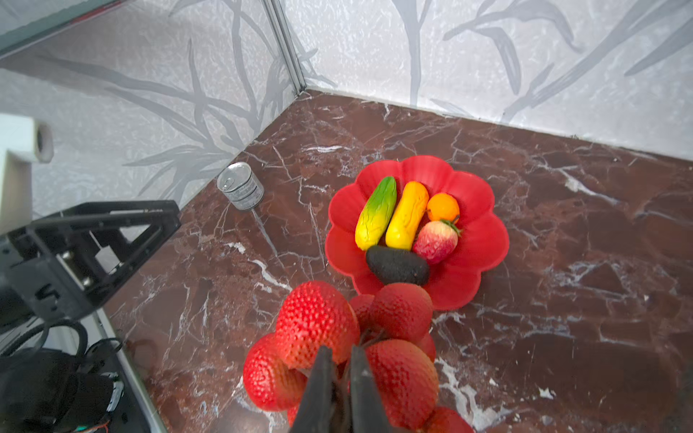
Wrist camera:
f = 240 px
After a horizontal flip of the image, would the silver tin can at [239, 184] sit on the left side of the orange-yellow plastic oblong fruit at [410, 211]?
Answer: no
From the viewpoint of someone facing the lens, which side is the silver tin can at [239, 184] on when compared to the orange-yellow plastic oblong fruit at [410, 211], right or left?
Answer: right
